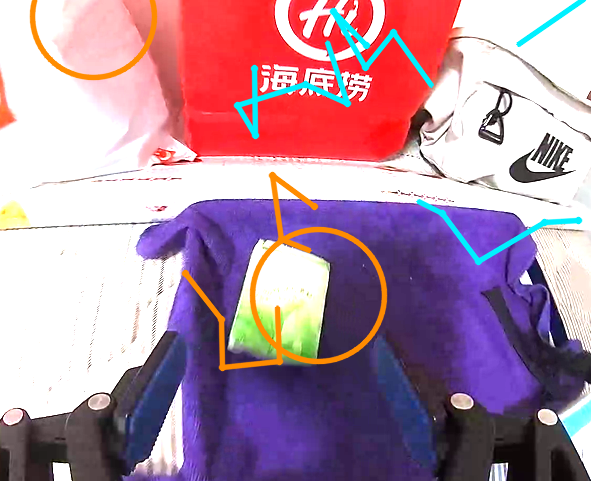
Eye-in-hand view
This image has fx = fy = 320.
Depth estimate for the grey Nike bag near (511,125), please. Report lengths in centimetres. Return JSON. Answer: {"answer_cm": 28.4}
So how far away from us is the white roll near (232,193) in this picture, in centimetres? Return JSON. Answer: {"answer_cm": 23.4}
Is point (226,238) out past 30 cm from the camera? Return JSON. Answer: {"answer": false}
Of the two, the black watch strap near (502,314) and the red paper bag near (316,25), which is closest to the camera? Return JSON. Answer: {"answer": "red paper bag"}
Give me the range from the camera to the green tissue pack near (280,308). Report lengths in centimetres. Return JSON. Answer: {"answer_cm": 19.3}
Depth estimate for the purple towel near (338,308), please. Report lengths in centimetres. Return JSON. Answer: {"answer_cm": 23.1}
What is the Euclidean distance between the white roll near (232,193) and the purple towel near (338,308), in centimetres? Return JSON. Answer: {"answer_cm": 11.5}
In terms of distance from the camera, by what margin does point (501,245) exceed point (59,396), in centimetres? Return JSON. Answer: {"answer_cm": 12.8}
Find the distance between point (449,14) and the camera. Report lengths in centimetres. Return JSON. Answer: {"answer_cm": 20.2}
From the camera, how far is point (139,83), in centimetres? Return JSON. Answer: {"answer_cm": 21.9}
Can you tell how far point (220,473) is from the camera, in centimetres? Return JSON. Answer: {"answer_cm": 12.8}
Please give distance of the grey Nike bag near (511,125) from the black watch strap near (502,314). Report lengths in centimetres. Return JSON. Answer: {"answer_cm": 20.5}
